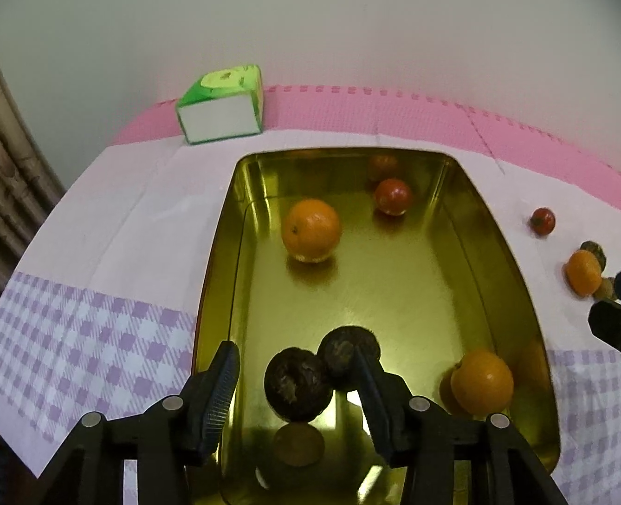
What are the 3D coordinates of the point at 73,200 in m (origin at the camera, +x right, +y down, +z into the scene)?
(-0.310, -0.076, 0.277)

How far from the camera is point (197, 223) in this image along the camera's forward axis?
231mm

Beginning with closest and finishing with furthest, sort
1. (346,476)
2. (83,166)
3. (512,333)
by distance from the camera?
1. (346,476)
2. (512,333)
3. (83,166)

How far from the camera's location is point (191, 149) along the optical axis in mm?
312

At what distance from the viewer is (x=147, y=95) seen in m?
0.444

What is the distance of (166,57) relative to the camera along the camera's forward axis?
15.10 inches

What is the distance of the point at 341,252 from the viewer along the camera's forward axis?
0.675 ft

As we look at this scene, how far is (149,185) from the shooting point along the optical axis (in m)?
0.273

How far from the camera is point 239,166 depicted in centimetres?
19.8

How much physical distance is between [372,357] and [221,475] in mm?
107

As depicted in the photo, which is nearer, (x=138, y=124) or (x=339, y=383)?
(x=339, y=383)

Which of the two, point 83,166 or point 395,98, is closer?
point 395,98

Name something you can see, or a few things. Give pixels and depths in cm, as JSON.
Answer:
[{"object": "gold tray", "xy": [520, 284], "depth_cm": 13.1}, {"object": "dark wrinkled fruit", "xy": [298, 384], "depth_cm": 12.4}]

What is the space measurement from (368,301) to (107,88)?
2.136 ft

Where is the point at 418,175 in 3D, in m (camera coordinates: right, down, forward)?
(0.092, -0.066, 0.224)

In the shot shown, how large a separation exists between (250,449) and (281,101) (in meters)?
0.421

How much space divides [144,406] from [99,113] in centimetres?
66.1

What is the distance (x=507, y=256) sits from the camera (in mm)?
144
